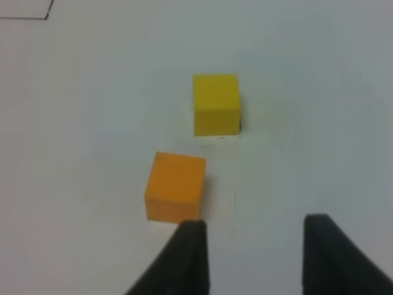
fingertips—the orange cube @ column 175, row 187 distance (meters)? Approximately 0.239 m
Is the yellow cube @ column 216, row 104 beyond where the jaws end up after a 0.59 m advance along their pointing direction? No
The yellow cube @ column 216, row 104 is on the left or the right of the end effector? Left
